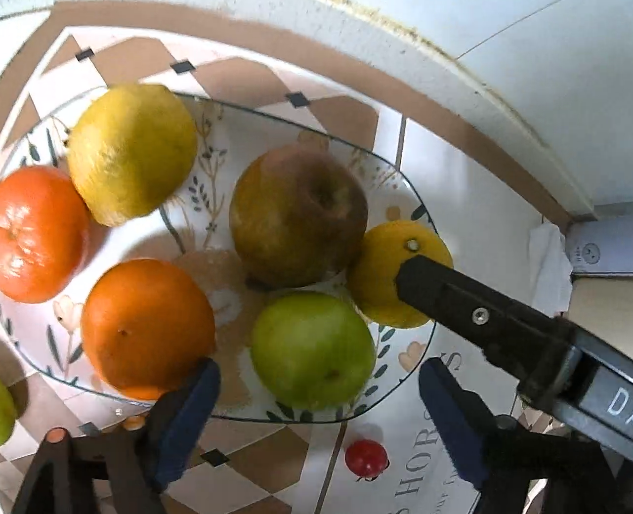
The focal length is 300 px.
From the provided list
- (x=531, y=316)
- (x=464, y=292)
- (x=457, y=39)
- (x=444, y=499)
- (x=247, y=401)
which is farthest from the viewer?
(x=444, y=499)

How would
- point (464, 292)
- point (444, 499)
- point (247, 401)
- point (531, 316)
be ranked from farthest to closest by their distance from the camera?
point (444, 499)
point (247, 401)
point (464, 292)
point (531, 316)

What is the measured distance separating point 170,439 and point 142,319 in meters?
0.048

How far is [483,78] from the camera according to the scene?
191 millimetres

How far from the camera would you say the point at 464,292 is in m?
0.086

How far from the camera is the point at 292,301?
137 millimetres

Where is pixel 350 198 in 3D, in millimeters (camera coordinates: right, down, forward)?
(14, -24, 122)

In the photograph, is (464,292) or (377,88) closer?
(464,292)

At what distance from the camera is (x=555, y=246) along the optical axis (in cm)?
27.0

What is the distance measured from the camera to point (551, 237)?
26.8 cm

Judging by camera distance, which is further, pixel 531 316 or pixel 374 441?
pixel 374 441

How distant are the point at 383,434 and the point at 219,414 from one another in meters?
0.129

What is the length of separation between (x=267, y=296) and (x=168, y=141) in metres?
0.095

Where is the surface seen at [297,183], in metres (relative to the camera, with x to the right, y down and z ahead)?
(-0.007, -0.028, 0.113)

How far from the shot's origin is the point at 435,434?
0.212 metres

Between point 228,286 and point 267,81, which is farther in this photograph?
point 267,81

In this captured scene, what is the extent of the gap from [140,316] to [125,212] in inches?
1.72

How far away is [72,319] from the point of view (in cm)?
11.9

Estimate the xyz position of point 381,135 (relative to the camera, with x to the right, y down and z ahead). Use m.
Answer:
(0.047, -0.089, 0.205)

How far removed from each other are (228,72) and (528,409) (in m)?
0.460

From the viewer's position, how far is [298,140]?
0.511 feet

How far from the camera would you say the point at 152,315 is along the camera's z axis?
98 mm
